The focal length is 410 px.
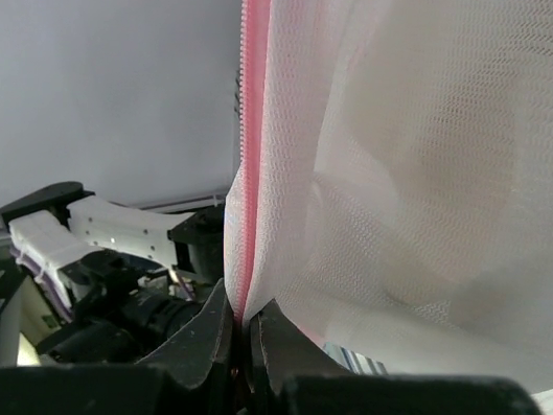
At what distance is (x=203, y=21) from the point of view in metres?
0.630

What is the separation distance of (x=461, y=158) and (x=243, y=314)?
5.31 inches

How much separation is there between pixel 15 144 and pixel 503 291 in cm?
74.2

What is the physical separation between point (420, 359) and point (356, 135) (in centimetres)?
11.2

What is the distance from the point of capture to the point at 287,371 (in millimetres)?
70

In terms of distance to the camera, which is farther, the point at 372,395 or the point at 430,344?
the point at 430,344

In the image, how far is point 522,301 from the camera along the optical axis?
18.8 centimetres

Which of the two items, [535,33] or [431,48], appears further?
[431,48]

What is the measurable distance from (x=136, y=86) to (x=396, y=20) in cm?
56.7

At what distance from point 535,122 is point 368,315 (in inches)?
4.25

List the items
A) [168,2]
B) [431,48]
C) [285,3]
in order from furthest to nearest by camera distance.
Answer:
1. [168,2]
2. [431,48]
3. [285,3]

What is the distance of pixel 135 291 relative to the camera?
373 mm

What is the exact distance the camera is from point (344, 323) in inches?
7.67

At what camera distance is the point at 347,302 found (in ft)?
0.642

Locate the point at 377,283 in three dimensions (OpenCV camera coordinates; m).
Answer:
(0.048, 0.037, 0.198)

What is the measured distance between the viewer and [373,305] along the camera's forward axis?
0.197 meters

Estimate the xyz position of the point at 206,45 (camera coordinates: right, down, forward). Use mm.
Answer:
(-112, -257, 659)

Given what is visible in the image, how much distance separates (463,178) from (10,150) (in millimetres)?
728

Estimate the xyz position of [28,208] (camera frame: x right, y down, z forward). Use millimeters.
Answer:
(-332, 1, 528)

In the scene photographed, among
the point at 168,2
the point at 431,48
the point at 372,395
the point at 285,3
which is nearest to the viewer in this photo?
the point at 372,395

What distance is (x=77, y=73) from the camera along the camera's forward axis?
24.57 inches

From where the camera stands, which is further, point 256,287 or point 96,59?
point 96,59

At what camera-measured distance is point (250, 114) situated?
0.318 feet
